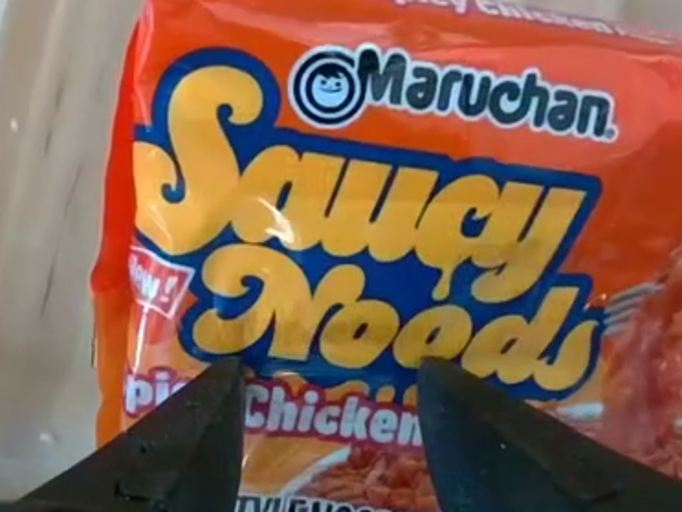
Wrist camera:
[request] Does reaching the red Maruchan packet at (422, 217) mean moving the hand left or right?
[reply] It's right for the red Maruchan packet at (422, 217).
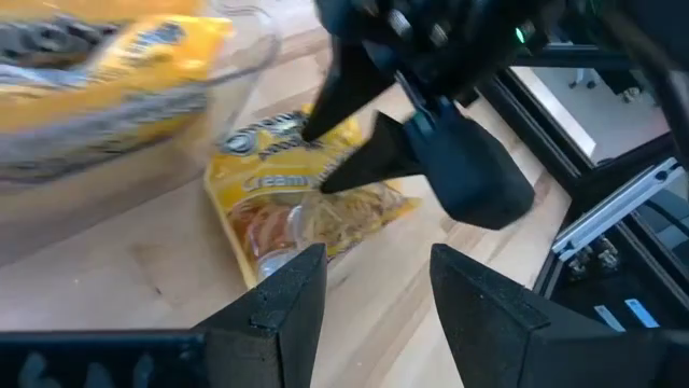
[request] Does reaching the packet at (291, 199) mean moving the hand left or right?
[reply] It's left for the packet at (291, 199).
